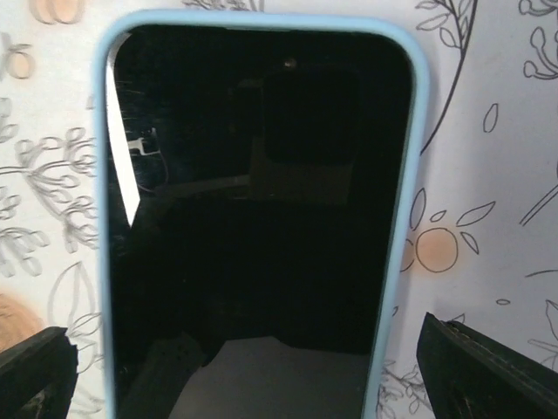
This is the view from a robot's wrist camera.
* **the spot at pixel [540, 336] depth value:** 4.3 in.
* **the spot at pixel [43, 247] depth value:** 4.1 in.
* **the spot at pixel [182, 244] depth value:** 4.1 in.
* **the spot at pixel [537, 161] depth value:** 3.8 in.
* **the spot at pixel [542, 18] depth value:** 3.5 in.
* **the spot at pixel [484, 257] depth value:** 4.1 in.
